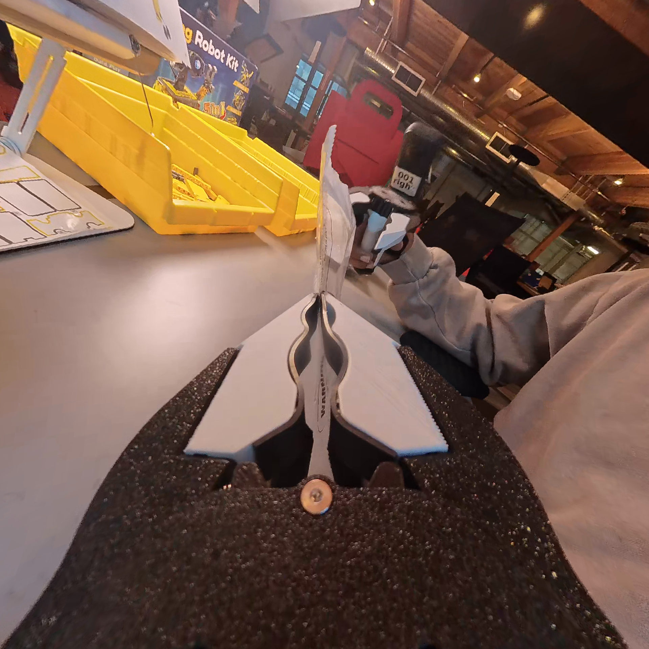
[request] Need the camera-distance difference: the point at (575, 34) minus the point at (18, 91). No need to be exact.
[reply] 45 in
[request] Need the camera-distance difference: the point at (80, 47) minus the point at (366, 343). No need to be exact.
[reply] 5 in
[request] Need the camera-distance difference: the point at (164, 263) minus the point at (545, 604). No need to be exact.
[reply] 10 in
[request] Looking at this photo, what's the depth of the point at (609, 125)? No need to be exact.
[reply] 116 in
